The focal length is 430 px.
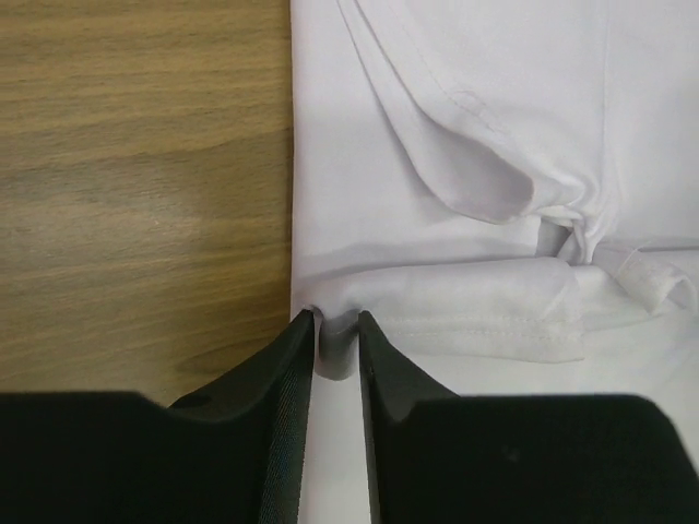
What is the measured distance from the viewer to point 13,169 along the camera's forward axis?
13.8 cm

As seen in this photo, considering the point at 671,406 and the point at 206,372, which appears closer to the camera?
the point at 206,372

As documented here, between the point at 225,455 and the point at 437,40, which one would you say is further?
the point at 437,40

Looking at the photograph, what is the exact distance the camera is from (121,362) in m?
0.157

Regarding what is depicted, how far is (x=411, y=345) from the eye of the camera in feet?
0.534

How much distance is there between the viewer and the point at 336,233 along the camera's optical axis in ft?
0.530

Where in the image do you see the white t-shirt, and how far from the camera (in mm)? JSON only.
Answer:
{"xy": [459, 143], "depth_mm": 160}

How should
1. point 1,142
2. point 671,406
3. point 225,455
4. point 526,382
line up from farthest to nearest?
point 671,406 > point 526,382 > point 1,142 > point 225,455

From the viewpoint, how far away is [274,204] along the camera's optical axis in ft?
0.531

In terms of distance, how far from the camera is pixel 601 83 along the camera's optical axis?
17.6 centimetres

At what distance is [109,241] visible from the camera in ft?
0.489

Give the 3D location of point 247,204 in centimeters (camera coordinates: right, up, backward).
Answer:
(-3.9, 2.3, -15.9)

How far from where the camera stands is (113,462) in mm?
31

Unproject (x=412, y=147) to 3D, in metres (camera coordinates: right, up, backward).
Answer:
(0.023, 0.045, -0.161)

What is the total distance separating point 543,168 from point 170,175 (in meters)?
0.137

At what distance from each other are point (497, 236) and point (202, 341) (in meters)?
0.124

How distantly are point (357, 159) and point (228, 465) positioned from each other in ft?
0.413

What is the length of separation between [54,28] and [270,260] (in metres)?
0.102
